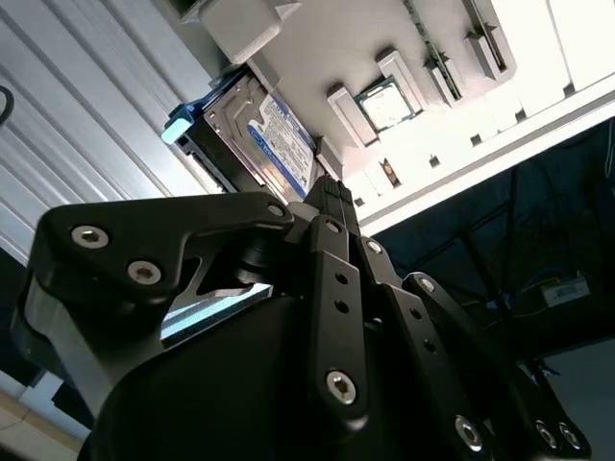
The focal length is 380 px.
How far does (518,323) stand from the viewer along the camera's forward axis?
153.2 cm

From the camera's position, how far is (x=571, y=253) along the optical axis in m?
1.334

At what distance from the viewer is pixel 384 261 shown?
0.125 metres

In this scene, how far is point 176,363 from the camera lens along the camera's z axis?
63 mm

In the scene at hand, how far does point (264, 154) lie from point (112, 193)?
0.784 feet

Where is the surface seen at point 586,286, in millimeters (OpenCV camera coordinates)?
(1063, 220, 1426)

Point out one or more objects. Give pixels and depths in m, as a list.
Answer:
- pale grey fixture (327, 49): 0.299 m
- disk (261, 144): 0.227 m

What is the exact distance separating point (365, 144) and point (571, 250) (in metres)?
1.341

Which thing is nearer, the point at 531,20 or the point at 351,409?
the point at 351,409

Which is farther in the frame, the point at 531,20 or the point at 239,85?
the point at 531,20

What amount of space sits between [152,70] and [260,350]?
31.8cm

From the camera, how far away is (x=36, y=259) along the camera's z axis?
7.1 centimetres

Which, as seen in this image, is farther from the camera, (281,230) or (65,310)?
(281,230)

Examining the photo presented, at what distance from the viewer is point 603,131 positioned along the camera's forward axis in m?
1.111

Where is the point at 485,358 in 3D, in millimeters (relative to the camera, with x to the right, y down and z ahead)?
(46, 34, 97)

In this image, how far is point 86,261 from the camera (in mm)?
67

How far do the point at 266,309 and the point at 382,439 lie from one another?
0.114 ft

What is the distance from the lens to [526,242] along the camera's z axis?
1.319 metres
